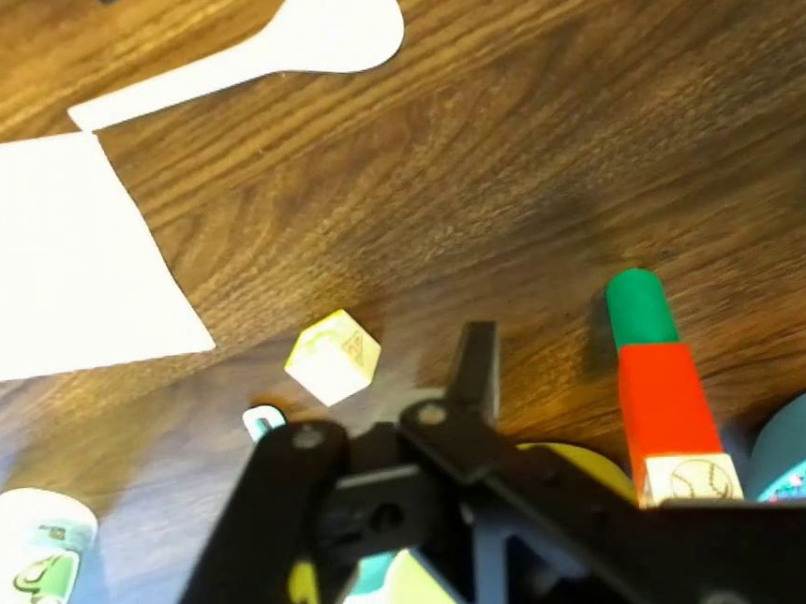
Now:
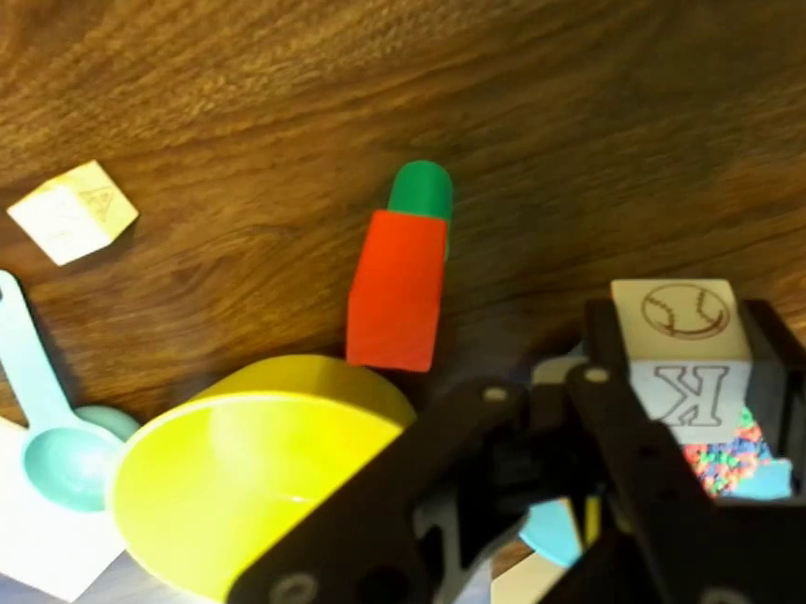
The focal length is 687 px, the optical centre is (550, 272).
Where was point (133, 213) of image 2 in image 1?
[377, 348]
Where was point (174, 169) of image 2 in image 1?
[410, 307]
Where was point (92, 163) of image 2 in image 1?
[340, 312]
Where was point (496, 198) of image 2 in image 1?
[701, 291]
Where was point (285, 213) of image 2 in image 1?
[507, 329]
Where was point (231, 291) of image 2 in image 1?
hidden
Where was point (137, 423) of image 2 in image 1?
hidden
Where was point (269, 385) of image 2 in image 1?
hidden
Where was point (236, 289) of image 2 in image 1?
hidden
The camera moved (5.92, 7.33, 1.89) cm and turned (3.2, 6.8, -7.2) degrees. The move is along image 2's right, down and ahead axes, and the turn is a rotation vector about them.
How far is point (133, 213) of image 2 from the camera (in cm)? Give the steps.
In image 1: (377, 348)
Lens distortion: small
Corrected for the turn = (377, 348) rotated by (-3.2, -6.8, 7.2) degrees = (275, 362)
Parallax in y = 362 - 213 = 149 px
Pixels from centre = 362 - 272 = 90 px
Depth = (focal length × move down - pixels from centre × move ahead) / parallax = (687 × 7.33 - 90 × 1.89) / 149 = (5035.71 - 170.1) / 149 = 4865.61 / 149 = 32.7 cm
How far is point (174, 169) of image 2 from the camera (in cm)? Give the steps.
In image 1: (410, 307)
Lens distortion: small
Corrected for the turn = (410, 307) rotated by (-3.2, -6.8, 7.2) degrees = (316, 324)
Parallax in y = 324 - 169 = 155 px
Pixels from centre = 324 - 272 = 52 px
Depth = (focal length × move down - pixels from centre × move ahead) / parallax = (687 × 7.33 - 52 × 1.89) / 155 = (5035.71 - 98.28) / 155 = 4937.43 / 155 = 31.9 cm
